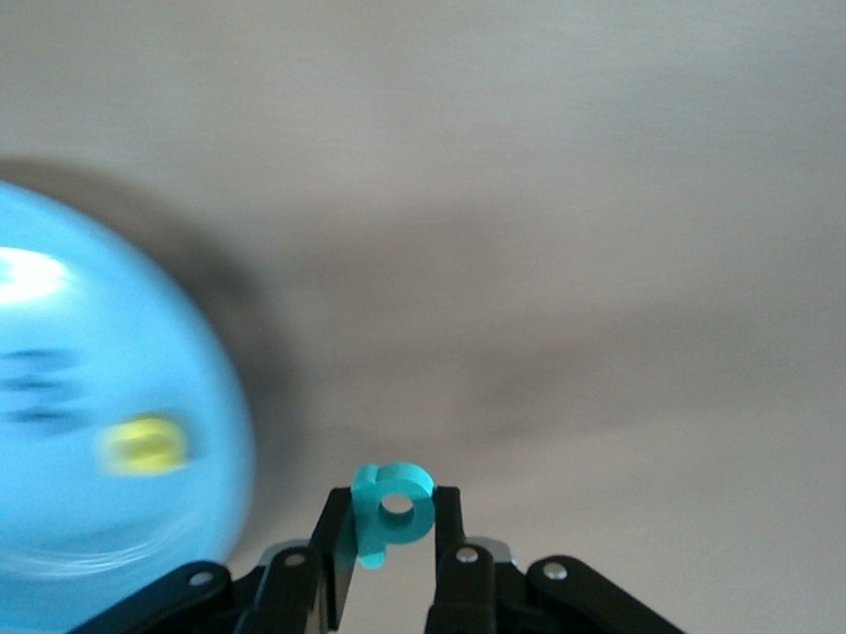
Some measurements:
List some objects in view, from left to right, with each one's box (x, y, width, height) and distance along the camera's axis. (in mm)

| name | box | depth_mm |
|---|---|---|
| blue plate | [0, 182, 254, 451] | 218 |
| yellow plastic piece | [102, 416, 86, 60] | 214 |

